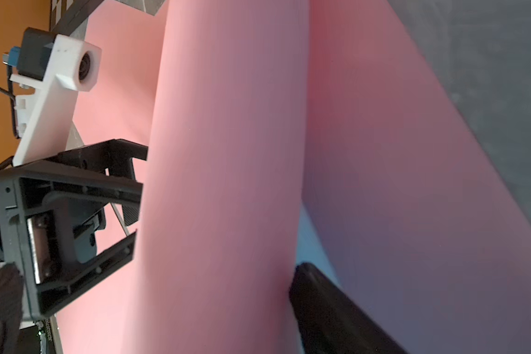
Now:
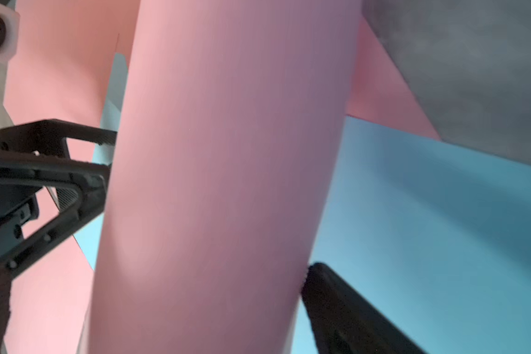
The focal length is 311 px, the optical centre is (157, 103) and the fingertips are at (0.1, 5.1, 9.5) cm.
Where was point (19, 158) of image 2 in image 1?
[105, 179]
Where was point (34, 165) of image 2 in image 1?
[117, 186]
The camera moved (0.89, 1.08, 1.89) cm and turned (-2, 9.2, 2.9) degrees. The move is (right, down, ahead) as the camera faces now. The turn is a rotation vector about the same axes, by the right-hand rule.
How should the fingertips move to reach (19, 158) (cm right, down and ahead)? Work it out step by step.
Match in image 1: (105, 179)
Lens distortion: small
Without the rotation = (105, 179) rotated by (2, -9.2, -2.9) degrees = (56, 174)
Disparity in x = 56 - 19 = 37 px
Pixels from centre = 56 - 157 = -101 px
Depth = (focal length × move right - pixels from centre × move ahead) / disparity = (311 × 0.89 - (-101) × 1.89) / 37 = (276.79 - (-190.89)) / 37 = 467.68 / 37 = 12.6 cm
Right of the camera = (x - centre x) × depth / focal length = (19 - 157) × 12.6 / 311 = -5.6 cm
Down from the camera = (y - centre y) × depth / focal length = (158 - 103) × 12.6 / 311 = 2.2 cm
From the fingertips = (right, down, depth) - fingertips = (-5.6, 2.2, 12.6) - (0.1, 5.1, 9.5) = (-5.7, -2.9, 3.1) cm
Between the fingers? no
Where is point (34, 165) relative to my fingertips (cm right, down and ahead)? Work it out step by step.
Match in image 1: (117, 186)
Lens distortion: small
Without the rotation = (117, 186) rotated by (2, -9.2, -2.9) degrees = (69, 180)
Disparity in x = 69 - 34 = 35 px
Pixels from centre = 69 - 157 = -88 px
Depth = (focal length × move right - pixels from centre × move ahead) / disparity = (311 × 0.89 - (-88) × 1.89) / 35 = (276.79 - (-166.32)) / 35 = 443.11 / 35 = 12.7 cm
Right of the camera = (x - centre x) × depth / focal length = (34 - 157) × 12.7 / 311 = -5.0 cm
Down from the camera = (y - centre y) × depth / focal length = (165 - 103) × 12.7 / 311 = 2.5 cm
From the fingertips = (right, down, depth) - fingertips = (-5.0, 2.5, 12.7) - (0.1, 5.1, 9.5) = (-5.1, -2.6, 3.2) cm
Between the fingers? no
